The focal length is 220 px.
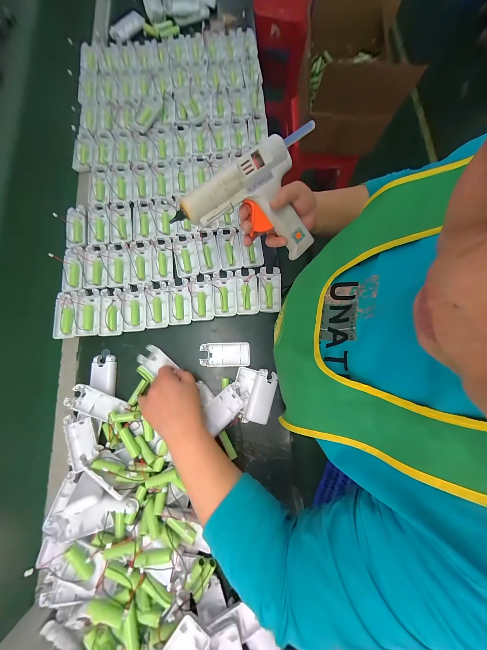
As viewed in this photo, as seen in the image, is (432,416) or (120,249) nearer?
(432,416)

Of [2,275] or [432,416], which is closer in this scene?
[432,416]

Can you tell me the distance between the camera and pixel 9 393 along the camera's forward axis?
1.462 feet

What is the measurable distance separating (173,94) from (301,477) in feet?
2.96

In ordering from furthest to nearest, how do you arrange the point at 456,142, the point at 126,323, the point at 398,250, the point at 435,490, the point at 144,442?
the point at 456,142, the point at 126,323, the point at 144,442, the point at 398,250, the point at 435,490

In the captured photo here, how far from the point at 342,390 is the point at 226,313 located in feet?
0.86

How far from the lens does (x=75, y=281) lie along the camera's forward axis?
438mm

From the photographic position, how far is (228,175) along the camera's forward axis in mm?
298

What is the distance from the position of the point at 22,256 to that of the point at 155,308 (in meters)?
0.31

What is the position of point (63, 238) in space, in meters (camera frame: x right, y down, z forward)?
(-0.382, -0.182, 0.458)

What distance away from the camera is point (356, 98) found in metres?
0.75

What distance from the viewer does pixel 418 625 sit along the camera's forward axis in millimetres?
165

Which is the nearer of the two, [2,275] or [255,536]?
[255,536]

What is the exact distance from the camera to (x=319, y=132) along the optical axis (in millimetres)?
787

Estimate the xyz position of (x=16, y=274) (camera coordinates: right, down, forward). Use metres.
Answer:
(-0.481, -0.106, 0.451)

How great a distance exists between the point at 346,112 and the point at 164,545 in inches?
48.88

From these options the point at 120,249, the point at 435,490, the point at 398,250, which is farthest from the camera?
the point at 120,249

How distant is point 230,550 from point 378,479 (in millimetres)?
175

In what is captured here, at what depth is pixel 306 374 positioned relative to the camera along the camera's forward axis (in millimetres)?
280

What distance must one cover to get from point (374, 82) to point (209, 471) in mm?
1150

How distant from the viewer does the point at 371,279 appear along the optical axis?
24.4 centimetres

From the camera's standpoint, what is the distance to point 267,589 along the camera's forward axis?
0.716ft

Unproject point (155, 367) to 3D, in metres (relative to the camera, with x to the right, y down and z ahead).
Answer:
(-0.169, 0.082, 0.417)
